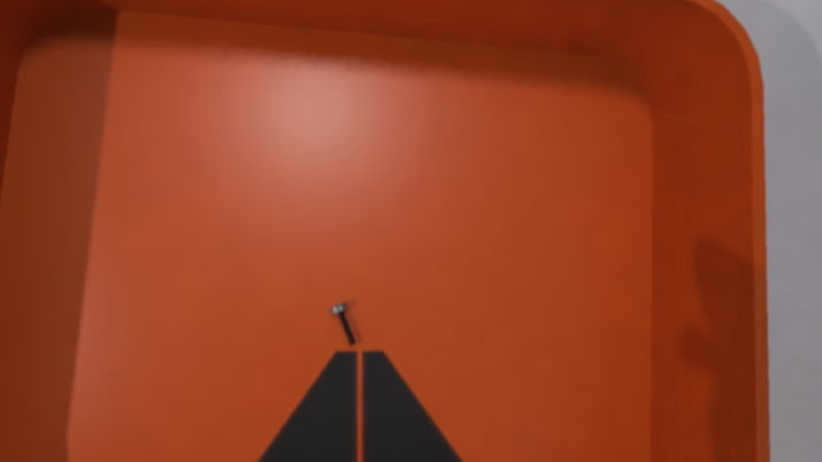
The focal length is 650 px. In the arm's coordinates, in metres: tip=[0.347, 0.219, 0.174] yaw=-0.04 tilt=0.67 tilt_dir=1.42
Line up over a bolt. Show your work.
Bolt: at (344, 321)
Spot straight below the gripper: (324, 310)
Offset right in the picture: about 0.008 m
Offset up in the picture: about -0.004 m
Picture right, in the arm's axes = (cos(yaw), sin(yaw)) = (cos(-0.04), sin(-0.04)) = (0.999, -0.040)
Picture up, in the arm's axes = (-sin(yaw), cos(yaw)) = (0.040, 0.999)
Move = offset right * picture right + offset up * picture up = 0.008 * (0.999, -0.040) + (-0.004) * (0.040, 0.999) = (0.008, -0.004) m
New position = tip + move = (0.347, 0.219) + (0.008, -0.004) = (0.355, 0.215) m
Length of the move = sqrt(0.008^2 + (-0.004)^2) = 0.009 m
Lined up to begin with (within 0.02 m)? 0.009 < 0.02, so yes
